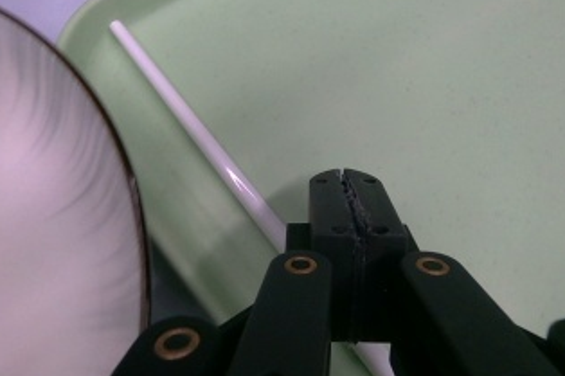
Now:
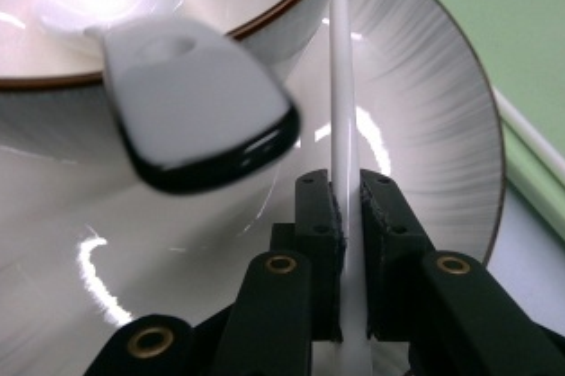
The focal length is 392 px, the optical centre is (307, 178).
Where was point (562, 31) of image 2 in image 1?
[384, 78]
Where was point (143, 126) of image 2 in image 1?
moved
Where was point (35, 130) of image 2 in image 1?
out of view
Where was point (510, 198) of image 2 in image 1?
hidden
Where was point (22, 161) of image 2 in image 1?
out of view
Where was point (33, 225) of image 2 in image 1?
out of view
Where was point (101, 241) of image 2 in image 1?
out of view
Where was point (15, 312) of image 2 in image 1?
out of view
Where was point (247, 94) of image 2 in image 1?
moved
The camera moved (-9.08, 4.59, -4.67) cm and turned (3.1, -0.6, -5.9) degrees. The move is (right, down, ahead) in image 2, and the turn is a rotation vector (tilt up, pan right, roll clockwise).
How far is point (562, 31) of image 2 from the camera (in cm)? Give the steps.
Match in image 1: (384, 78)
Lens distortion: small
Corrected for the turn = (384, 78) rotated by (-3.1, 0.6, 5.9) degrees = (396, 109)
Shift in x = 396 − 562 = -166 px
Pixels from centre = 396 − 307 = 89 px
Depth = (focal length × move right − pixels from centre × move ahead) / shift = (392 × (-9.08) − 89 × (-4.67)) / (-166) = (-3559.36 − (-415.63)) / (-166) = -3143.73 / (-166) = 18.9 cm
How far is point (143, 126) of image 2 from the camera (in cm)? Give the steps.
Match in image 1: it moved, so can't triangulate
Depth by eye ≈ 3.8 cm
